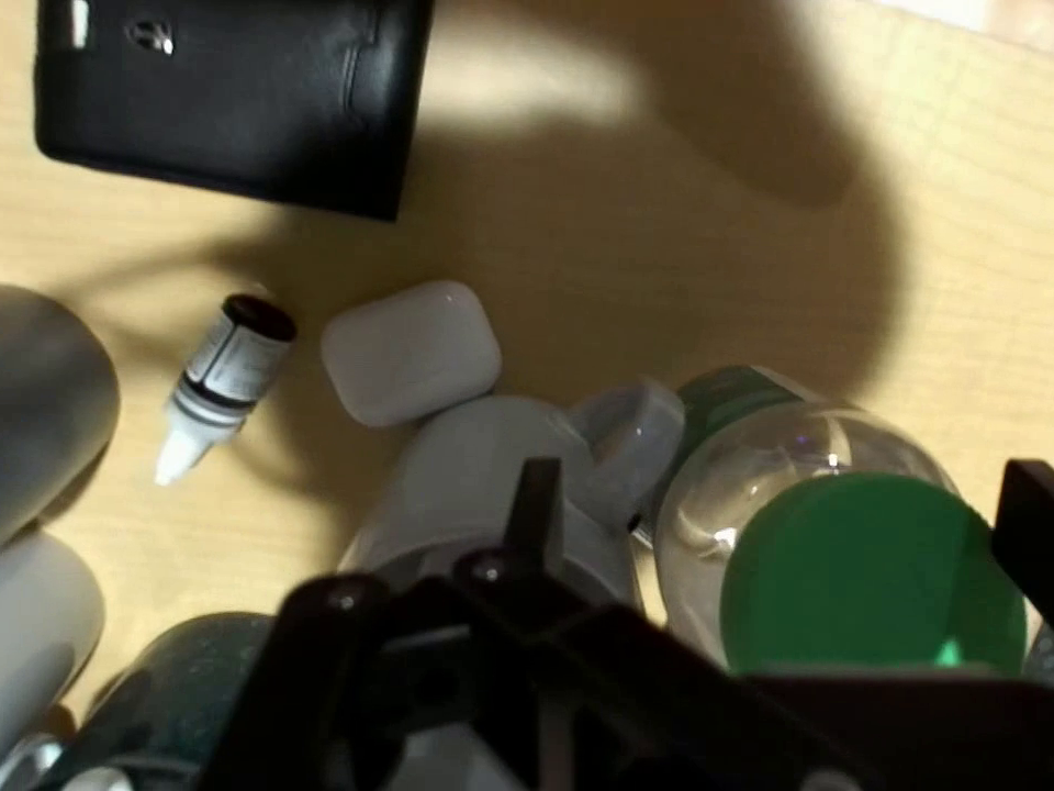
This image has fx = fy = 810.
the bottle @ (230, 371) longest dimension: 76mm
closest to lens, the green cap @ (864, 586) or the wallet @ (245, 97): the green cap
the bottle @ (230, 371) depth value: 265mm
